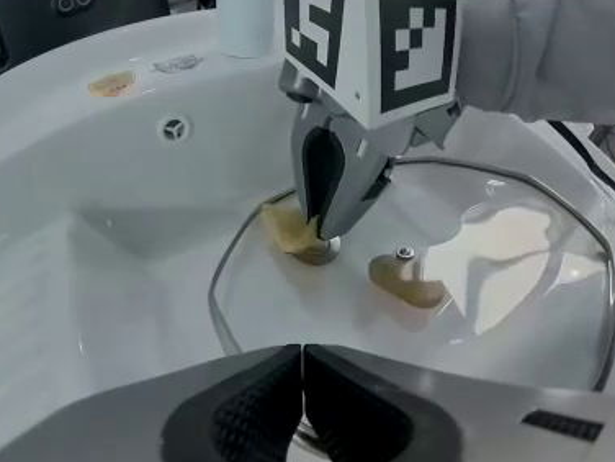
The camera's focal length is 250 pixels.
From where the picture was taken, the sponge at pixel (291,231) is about 22 centimetres away.
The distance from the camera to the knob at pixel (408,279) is 19 centimetres.
